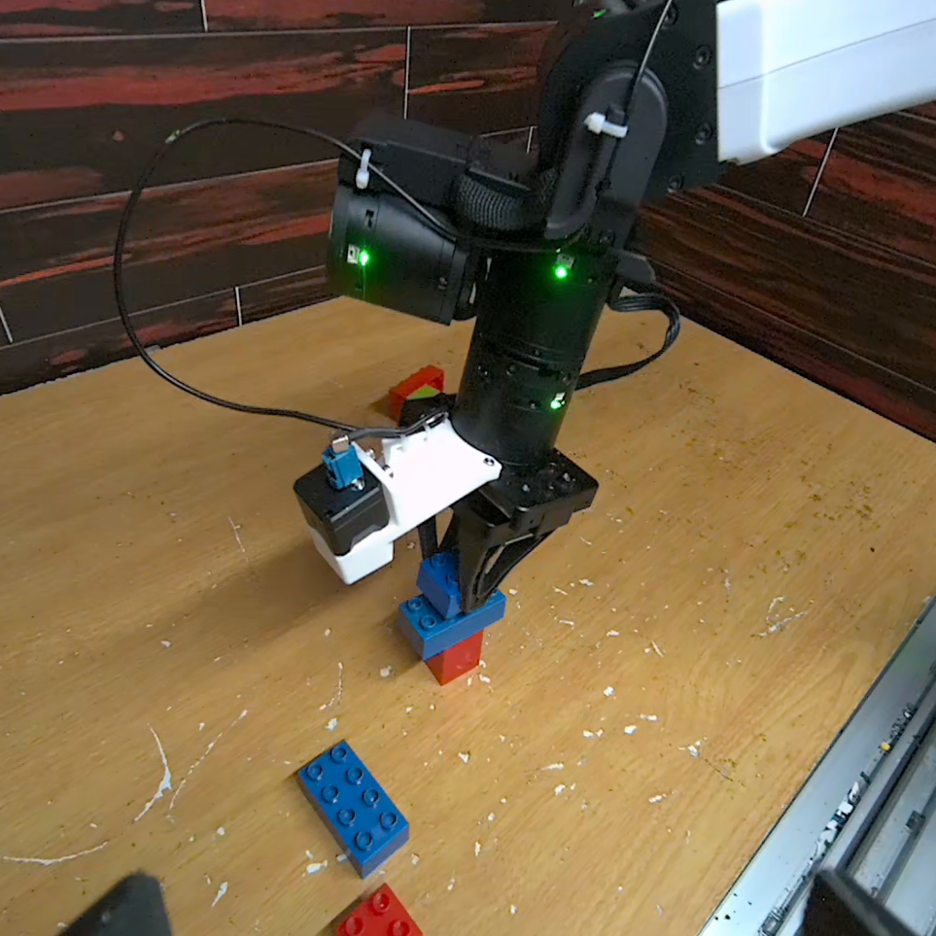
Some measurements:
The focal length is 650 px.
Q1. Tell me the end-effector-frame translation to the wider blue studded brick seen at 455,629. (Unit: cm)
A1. 0.9 to the left, 14.7 down, 27.5 forward

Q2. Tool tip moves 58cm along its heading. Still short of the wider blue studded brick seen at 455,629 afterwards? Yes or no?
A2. No

